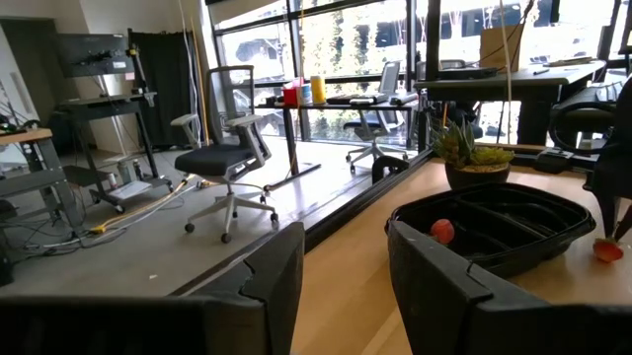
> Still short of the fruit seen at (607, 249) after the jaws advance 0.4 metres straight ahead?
no
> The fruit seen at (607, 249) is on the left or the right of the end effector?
right
